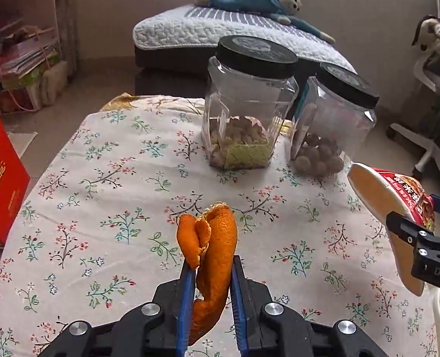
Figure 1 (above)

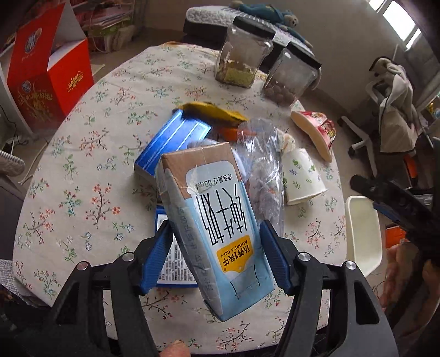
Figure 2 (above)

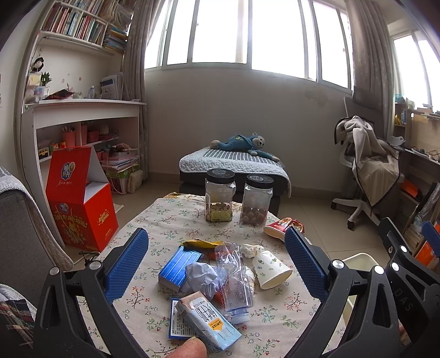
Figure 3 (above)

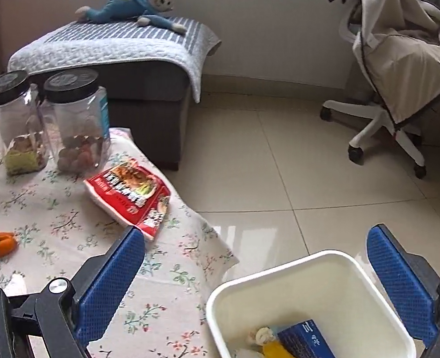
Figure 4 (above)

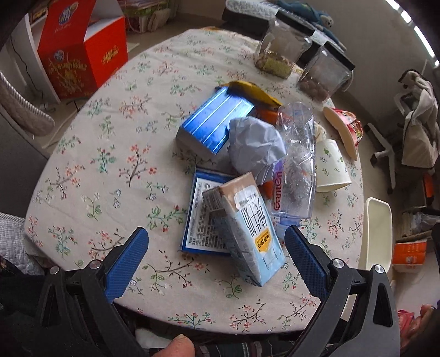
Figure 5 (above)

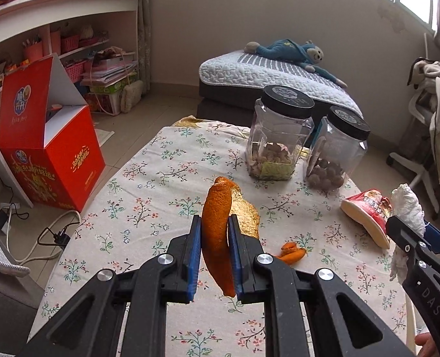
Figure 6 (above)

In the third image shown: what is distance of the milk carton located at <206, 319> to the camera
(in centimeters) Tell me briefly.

21.2 cm.

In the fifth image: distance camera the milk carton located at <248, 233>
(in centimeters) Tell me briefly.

The camera is 16.0 cm from the milk carton located at <248, 233>.

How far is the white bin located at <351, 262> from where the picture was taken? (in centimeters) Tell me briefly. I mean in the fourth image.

34.5 cm.

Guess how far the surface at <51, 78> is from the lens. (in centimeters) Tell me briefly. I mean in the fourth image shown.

Roughly 36.2 cm.

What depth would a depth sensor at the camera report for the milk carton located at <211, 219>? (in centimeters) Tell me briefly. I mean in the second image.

Close to 9.5 cm.

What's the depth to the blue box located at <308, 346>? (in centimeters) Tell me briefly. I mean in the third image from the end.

That's 40.5 cm.

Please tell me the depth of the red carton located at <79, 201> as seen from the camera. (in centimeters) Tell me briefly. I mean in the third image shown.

The camera is 53.6 cm from the red carton located at <79, 201>.

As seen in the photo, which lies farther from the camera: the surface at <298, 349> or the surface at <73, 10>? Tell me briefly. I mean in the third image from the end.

That would be the surface at <73, 10>.

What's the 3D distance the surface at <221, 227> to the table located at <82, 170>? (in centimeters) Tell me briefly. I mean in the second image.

I'd say 22.0 cm.

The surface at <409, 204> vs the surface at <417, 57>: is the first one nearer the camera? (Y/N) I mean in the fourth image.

N

